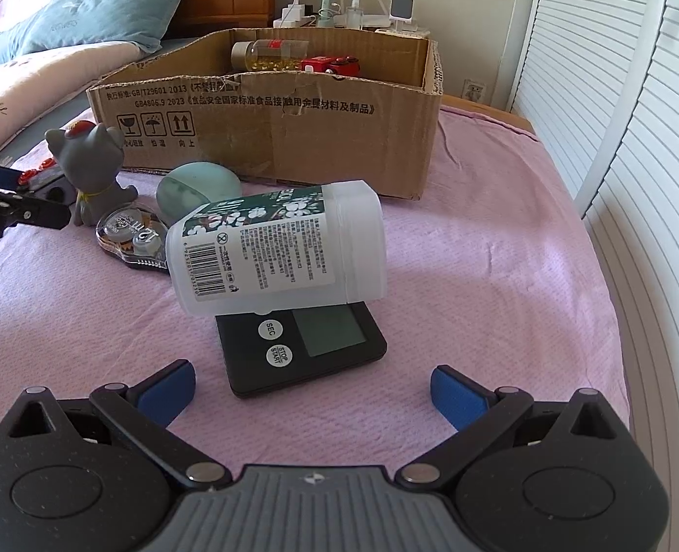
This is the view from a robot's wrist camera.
Find the difference in distance from the camera, the pink cloth near (473, 289) versus the green flowered label near (276, 250). Report lengths in cm. Return JSON.
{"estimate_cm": 6.3}
depth check: the open brown cardboard box near (276, 141) vs the red toy block near (326, 64), which is farther
Return JSON.
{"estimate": "red toy block"}
Between point (344, 199) and the red cap near (79, 128), which is at greater depth? Return JSON.
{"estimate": "red cap near (79, 128)"}
Can you tell if the pale green oval case near (199, 186) is more than 10 centimetres away from the camera? Return JSON.
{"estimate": true}
Compute the depth of point (94, 60) in camera coordinates. Report lengths in cm. Return JSON.
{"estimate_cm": 62.3}
Do you think point (459, 16) or point (80, 293) is closer to the camera? Return JSON.
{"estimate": "point (80, 293)"}
how much further back is point (52, 139) compared to point (210, 273)
Report lengths in cm. Return JSON.
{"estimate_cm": 3.5}
